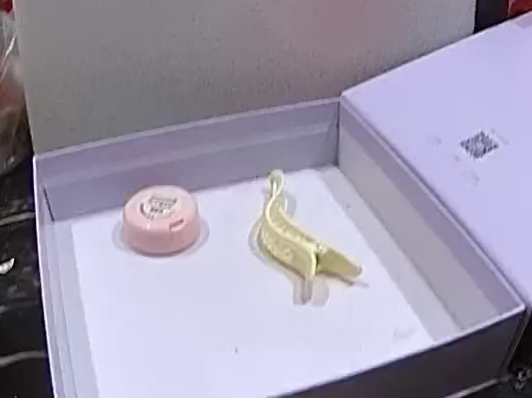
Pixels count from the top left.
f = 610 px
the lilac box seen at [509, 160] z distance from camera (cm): 32.6
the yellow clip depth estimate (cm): 36.6
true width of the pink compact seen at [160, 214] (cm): 4.8
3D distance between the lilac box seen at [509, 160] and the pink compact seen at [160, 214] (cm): 21.6
